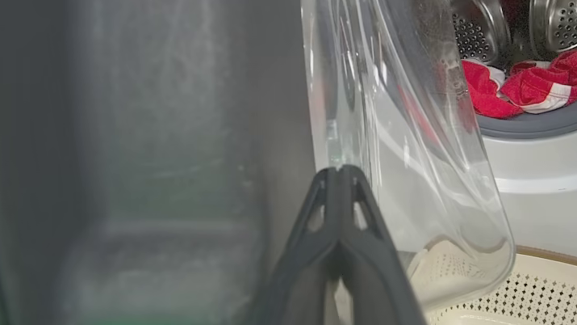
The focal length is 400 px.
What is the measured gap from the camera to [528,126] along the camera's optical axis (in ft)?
1.447

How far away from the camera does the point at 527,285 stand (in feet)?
1.716

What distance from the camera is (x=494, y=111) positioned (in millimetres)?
457

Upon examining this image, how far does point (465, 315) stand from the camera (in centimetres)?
57.6

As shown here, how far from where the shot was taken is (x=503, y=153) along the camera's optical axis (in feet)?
1.564

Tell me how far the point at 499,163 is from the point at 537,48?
0.307 meters

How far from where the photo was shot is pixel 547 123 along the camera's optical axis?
1.408 feet

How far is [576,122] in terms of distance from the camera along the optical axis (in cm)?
41.1

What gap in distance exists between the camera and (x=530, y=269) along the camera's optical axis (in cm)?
50.9

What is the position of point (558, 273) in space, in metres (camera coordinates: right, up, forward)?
(0.354, -0.150, 0.491)

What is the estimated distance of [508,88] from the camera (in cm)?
47.3

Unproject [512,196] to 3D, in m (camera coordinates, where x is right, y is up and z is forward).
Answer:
(0.291, -0.047, 0.489)

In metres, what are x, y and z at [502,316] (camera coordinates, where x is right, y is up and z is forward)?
(0.307, -0.224, 0.559)
